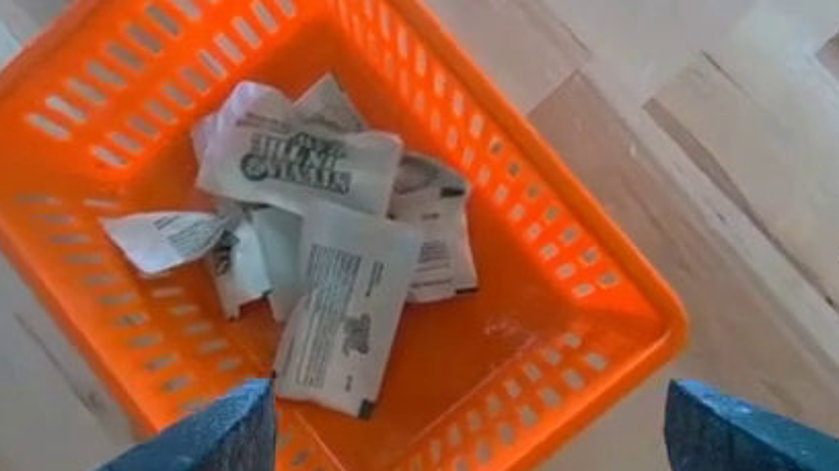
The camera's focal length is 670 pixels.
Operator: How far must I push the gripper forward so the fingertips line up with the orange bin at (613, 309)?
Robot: 0.061 meters.
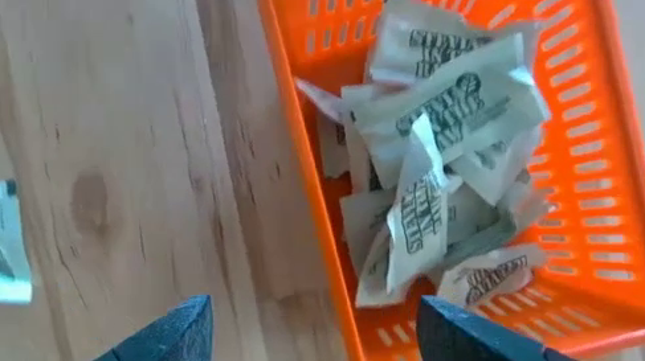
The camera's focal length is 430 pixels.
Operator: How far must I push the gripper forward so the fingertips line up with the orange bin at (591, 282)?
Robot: 0.058 meters.
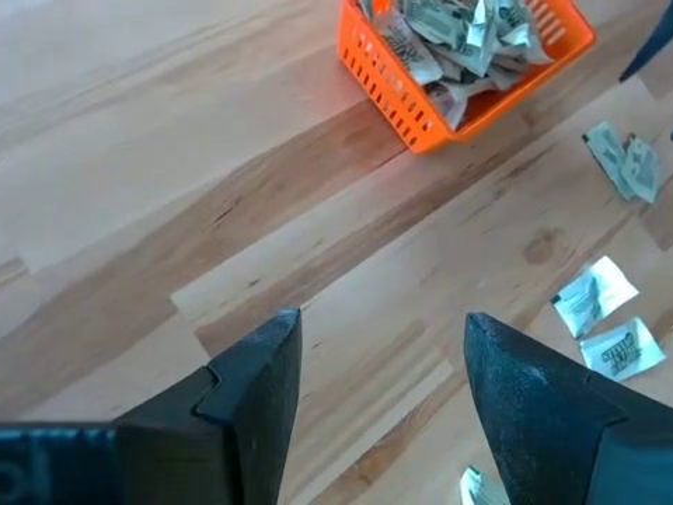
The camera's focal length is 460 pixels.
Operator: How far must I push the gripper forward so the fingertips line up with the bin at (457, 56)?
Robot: 0.211 meters.
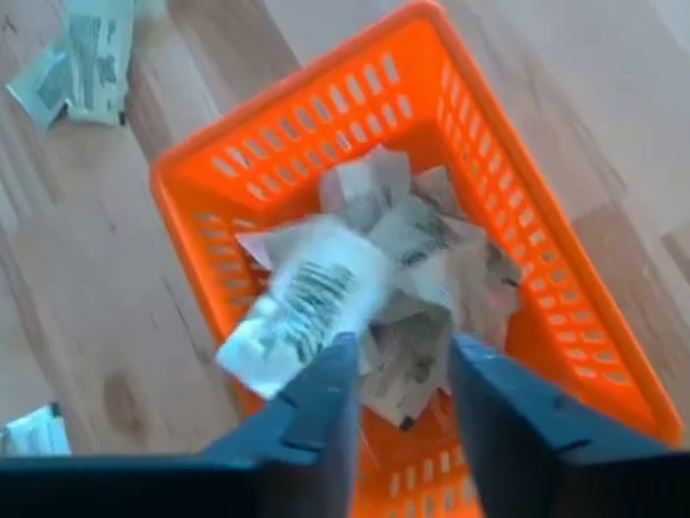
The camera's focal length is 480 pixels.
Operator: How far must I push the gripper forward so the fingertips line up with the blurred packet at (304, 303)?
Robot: 0.048 meters.
